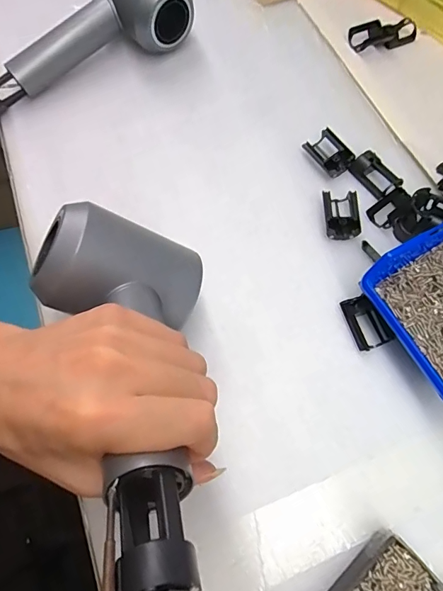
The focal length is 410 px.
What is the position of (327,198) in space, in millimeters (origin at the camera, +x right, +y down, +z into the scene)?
(96, -89, 374)

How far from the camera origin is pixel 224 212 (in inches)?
15.81

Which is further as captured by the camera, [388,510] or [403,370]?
[403,370]

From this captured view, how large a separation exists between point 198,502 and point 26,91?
1.465 feet

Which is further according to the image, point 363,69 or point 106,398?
point 363,69

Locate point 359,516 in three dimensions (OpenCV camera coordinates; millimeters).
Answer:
(94, 151, 282)

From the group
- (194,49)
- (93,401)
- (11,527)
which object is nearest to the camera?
(93,401)

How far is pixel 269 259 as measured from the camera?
14.65 inches

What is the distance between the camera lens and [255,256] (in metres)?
0.38

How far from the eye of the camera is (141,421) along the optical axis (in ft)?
0.53

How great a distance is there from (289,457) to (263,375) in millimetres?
62

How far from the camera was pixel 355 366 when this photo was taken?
0.32m

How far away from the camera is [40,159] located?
1.405ft

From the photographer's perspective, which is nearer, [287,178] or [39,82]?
[287,178]

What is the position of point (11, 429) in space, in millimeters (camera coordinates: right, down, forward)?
(-91, 58, 179)

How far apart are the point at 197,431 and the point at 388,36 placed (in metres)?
0.50

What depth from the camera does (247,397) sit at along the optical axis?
320mm

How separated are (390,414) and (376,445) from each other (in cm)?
2.5

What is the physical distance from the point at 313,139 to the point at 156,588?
1.287ft

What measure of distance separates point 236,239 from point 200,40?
27.3cm

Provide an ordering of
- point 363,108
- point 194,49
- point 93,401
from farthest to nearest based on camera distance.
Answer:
point 194,49
point 363,108
point 93,401

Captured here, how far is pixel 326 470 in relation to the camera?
0.29 m

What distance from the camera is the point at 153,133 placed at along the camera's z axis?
1.450 ft
